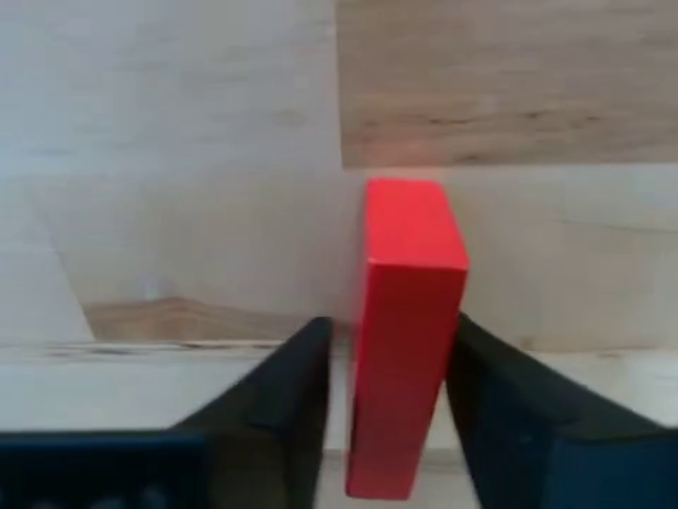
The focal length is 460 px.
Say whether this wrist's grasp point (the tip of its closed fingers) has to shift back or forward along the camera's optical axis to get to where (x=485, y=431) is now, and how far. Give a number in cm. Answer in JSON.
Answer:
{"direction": "back", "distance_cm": 3.0}

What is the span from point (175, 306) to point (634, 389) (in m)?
0.118

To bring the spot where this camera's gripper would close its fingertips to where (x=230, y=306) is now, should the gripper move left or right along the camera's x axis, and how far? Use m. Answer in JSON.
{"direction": "left", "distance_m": 0.038}

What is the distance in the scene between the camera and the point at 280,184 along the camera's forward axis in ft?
0.294

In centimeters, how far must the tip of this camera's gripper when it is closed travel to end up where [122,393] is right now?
7.8

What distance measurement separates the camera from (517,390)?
0.223 feet

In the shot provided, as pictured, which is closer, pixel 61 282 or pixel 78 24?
pixel 78 24

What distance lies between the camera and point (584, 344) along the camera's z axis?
11.0 cm

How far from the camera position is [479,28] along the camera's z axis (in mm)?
74

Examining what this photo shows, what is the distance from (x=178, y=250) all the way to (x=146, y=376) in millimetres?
45

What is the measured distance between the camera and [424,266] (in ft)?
0.221

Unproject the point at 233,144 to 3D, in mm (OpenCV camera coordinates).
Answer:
(-20, -20, 86)

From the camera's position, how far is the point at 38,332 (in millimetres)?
116

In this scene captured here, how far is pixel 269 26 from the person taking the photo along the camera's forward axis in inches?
2.94

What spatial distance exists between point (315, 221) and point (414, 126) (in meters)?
0.027

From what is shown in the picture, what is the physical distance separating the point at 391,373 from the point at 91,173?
0.227 feet

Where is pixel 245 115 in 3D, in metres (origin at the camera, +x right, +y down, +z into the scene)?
(-0.017, -0.025, 0.083)

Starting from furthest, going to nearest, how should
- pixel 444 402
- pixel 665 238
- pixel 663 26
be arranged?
pixel 444 402, pixel 665 238, pixel 663 26

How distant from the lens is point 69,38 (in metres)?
0.077

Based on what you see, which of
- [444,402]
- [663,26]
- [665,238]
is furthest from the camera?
[444,402]

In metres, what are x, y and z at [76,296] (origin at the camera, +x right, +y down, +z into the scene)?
(-0.061, 0.010, 0.108)

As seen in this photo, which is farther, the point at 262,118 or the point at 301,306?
the point at 301,306

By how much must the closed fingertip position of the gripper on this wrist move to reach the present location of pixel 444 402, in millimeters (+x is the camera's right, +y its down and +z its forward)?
(15, 20, 10)

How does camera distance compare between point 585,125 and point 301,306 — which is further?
point 301,306

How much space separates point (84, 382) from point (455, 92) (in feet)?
0.391

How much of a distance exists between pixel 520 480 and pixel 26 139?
0.340ft

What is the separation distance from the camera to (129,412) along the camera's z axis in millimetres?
132
